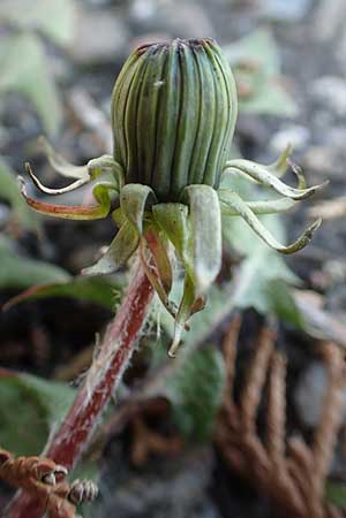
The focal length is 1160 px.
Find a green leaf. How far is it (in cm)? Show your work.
Pixel: (77, 290)
Edges: (6, 304), (123, 286)
Size in pixels = √((123 - 6)² + (304 - 286)²) = 118 px
Physical size ≈ 1.4 cm
Distance from the camera = focal length × physical size / size in pixels = 1160 × 1.4 / 118 = 13.8 cm
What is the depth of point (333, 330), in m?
0.149
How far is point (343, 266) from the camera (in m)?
0.168
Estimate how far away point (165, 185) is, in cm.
10.2
